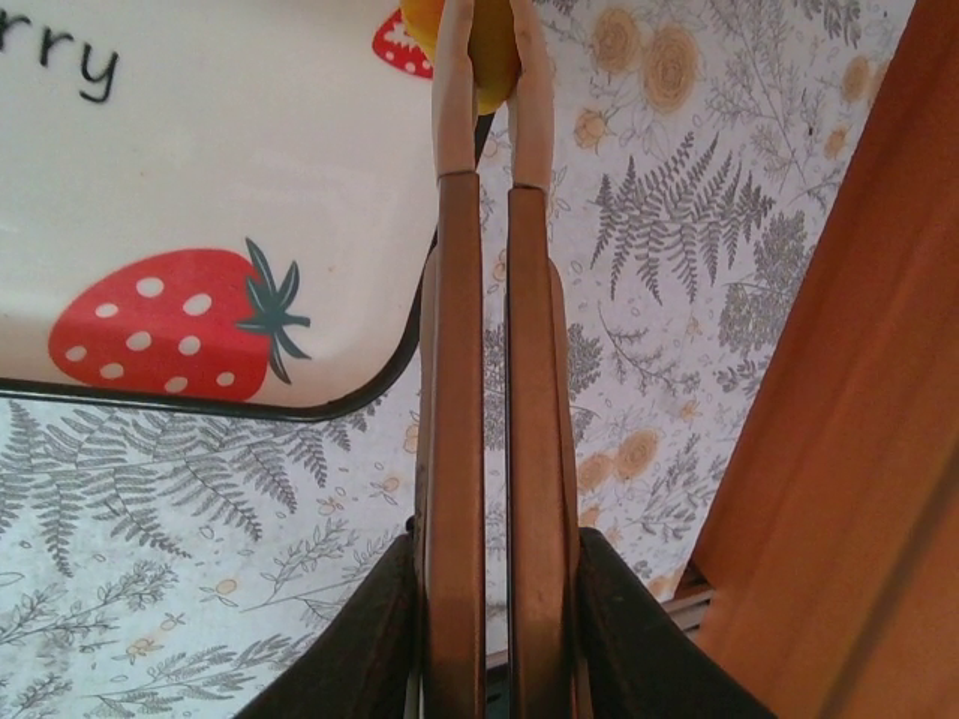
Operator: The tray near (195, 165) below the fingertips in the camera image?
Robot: no
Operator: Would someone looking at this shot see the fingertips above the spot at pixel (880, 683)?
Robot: yes
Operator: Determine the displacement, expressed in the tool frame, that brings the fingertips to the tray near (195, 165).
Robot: left 0.100 m, up 0.044 m, forward 0.134 m
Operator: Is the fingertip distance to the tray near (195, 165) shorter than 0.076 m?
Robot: no
